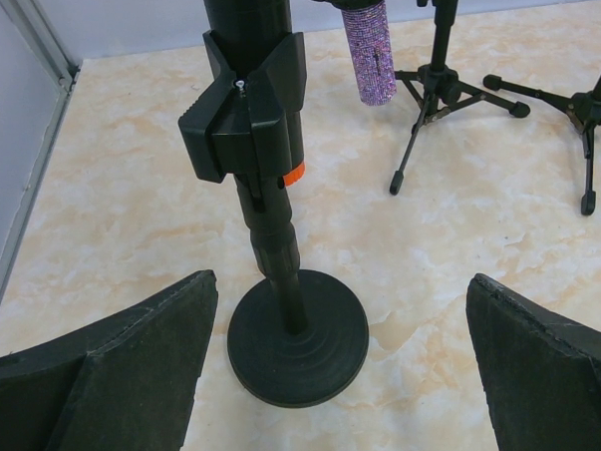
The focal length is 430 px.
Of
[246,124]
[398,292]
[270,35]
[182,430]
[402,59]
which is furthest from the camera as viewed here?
[402,59]

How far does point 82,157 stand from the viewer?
49.9cm

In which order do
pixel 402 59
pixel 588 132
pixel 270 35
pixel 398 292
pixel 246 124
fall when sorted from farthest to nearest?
pixel 402 59 → pixel 588 132 → pixel 398 292 → pixel 270 35 → pixel 246 124

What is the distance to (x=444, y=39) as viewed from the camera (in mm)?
389

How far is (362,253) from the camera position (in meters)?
0.383

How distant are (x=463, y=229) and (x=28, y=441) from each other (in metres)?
0.376

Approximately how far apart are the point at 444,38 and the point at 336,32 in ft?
0.844

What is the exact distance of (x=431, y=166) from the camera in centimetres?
43.8

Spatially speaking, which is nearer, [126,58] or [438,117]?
[438,117]

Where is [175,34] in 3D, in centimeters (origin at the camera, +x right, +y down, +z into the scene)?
(-17.7, -27.3, 63.3)

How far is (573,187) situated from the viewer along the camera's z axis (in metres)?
0.402

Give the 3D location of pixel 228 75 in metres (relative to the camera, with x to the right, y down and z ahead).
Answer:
(-0.028, -0.059, 0.173)

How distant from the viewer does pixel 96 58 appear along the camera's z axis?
2.048 ft

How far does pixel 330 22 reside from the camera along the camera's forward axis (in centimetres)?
63.6

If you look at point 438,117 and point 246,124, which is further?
point 438,117

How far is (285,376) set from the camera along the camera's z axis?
1.019ft

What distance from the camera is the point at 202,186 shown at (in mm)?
453

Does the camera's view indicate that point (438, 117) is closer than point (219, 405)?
No

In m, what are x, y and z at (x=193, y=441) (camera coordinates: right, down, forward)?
(-0.074, 0.151, 0.305)

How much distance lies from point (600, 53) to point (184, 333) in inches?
25.22

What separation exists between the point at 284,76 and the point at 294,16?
50.4cm

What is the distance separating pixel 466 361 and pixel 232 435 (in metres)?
0.179

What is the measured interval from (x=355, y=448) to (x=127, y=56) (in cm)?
57.8
